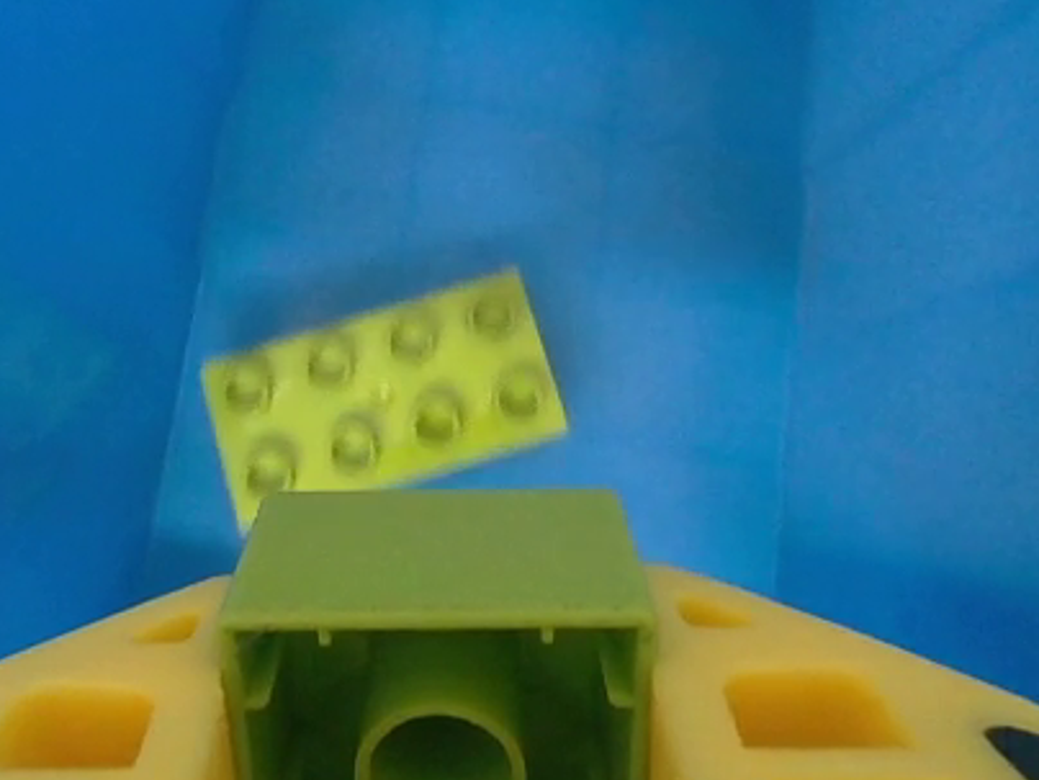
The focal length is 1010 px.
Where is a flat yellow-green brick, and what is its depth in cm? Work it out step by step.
Location: (384, 392)
Edge pixels: (217, 447), (545, 351)
Apparent span = √((545 - 217)² + (447 - 351)²) = 342 px
Real span ≈ 6.4 cm
Depth = focal length × real span / apparent span = 1010 × 6.4 / 342 = 18.9 cm
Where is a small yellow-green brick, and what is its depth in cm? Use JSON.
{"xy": [438, 680], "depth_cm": 7.8}
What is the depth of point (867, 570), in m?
0.16
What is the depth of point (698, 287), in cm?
21.2
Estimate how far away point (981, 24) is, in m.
0.15
